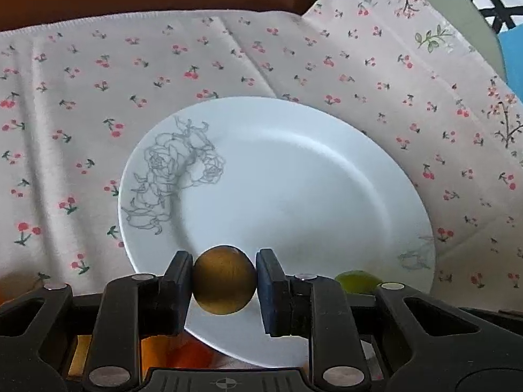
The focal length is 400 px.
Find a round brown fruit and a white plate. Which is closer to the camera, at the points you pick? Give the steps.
Round brown fruit: at (224, 279), depth ≈ 13.4 cm
White plate: at (296, 189), depth ≈ 26.0 cm
Comparison: 13.4 < 26.0
Answer: round brown fruit
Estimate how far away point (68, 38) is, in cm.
32.5
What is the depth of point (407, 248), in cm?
23.3
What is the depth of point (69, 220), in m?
0.214
